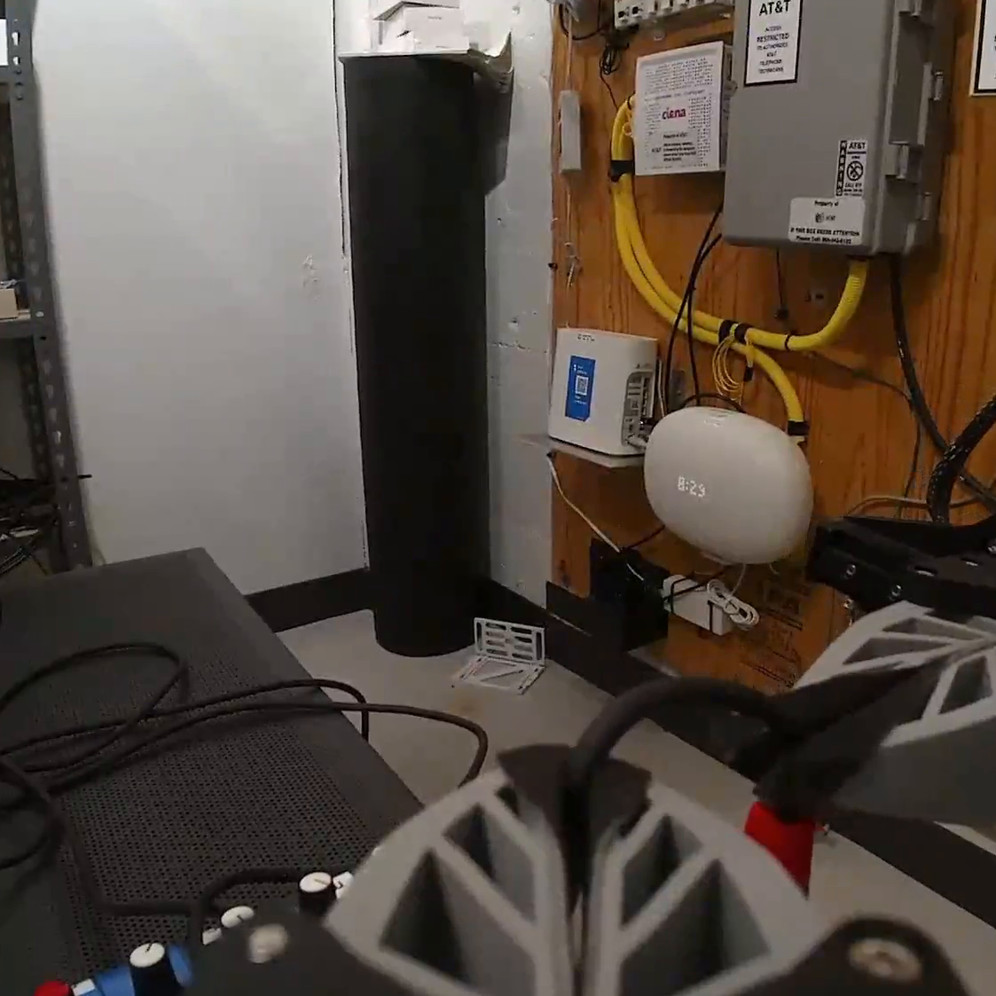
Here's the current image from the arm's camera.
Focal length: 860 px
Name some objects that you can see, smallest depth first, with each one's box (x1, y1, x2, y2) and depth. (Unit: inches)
white box: [632, 40, 726, 176], 47.1 in
white box: [548, 328, 661, 457], 57.1 in
white box: [380, 5, 471, 53], 61.1 in
black cylinder: [344, 56, 488, 655], 64.1 in

